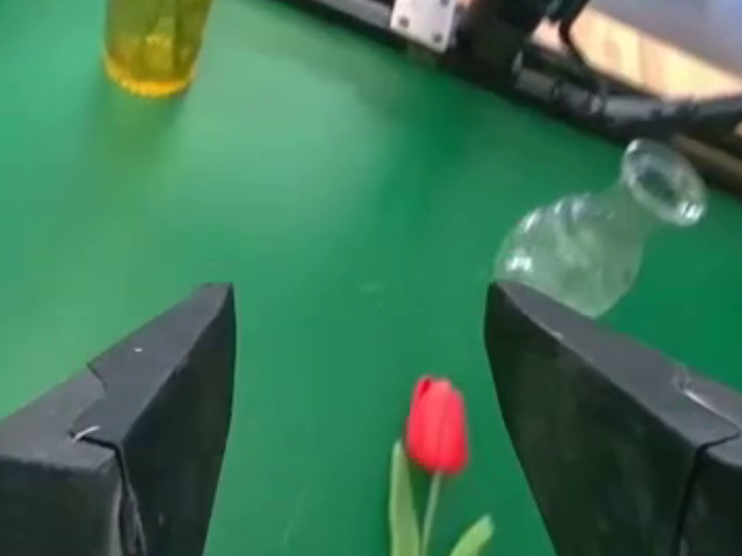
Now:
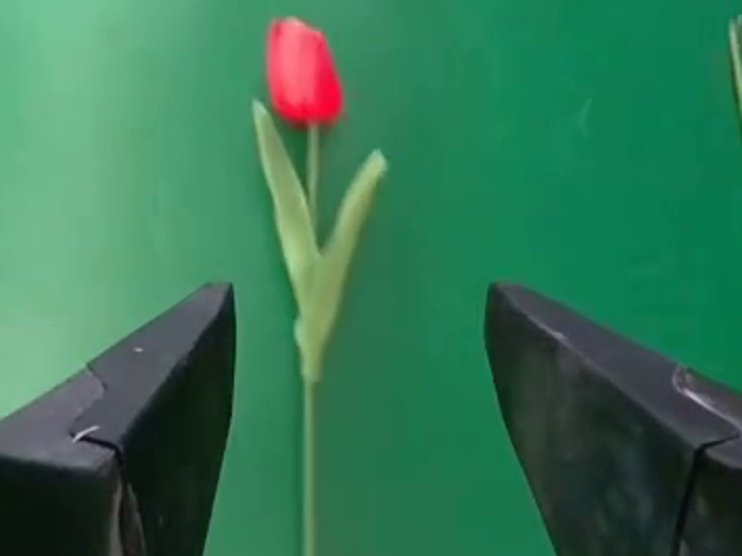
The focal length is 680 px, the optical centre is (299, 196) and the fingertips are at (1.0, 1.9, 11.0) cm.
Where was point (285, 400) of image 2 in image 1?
out of view
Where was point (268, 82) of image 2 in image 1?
[409, 431]
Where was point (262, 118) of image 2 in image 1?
[398, 459]
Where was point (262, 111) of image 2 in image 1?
[400, 453]
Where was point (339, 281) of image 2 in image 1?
out of view
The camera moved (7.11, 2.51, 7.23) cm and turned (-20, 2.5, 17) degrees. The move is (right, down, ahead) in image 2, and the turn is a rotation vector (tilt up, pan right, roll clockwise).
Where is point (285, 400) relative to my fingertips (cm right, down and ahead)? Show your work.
Match in image 1: out of view, so can't triangulate
Depth by eye ≈ 27.7 cm
Right of the camera = (x − centre x) × depth ÷ focal length = (285 − 299) × 27.7 ÷ 680 = -0.6 cm
Down from the camera = (y − centre y) × depth ÷ focal length = (400 − 196) × 27.7 ÷ 680 = 8.3 cm
Offset = (right, down, depth) − fingertips = (-0.6, 8.3, 27.7) − (1.0, 1.9, 11.0) = (-1.6, 6.4, 16.7) cm
Would the fingertips close on that exact spot? no
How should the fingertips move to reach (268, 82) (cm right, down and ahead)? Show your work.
Match in image 1: (409, 431)
Lens distortion: small
With the camera's turn undone = (409, 431) rotated by (20, -2.5, -17) degrees = (401, 152)
Disparity in x = 401 − 268 = 133 px
Pixels from centre = 401 − 299 = 102 px
Depth = (focal length × move right − pixels from centre × move ahead) ÷ disparity = (680 × 7.11 − 102 × 7.23) ÷ 133 = (4834.8 − 737.46) ÷ 133 = 4097.34 ÷ 133 = 30.8 cm
Right of the camera = (x − centre x) × depth ÷ focal length = (268 − 299) × 30.8 ÷ 680 = -1.4 cm
Down from the camera = (y − centre y) × depth ÷ focal length = (82 − 196) × 30.8 ÷ 680 = -5.2 cm
Offset = (right, down, depth) − fingertips = (-1.4, -5.2, 30.8) − (1.0, 1.9, 11.0) = (-2.4, -7.1, 19.8) cm
Would the fingertips close on that exact spot? no
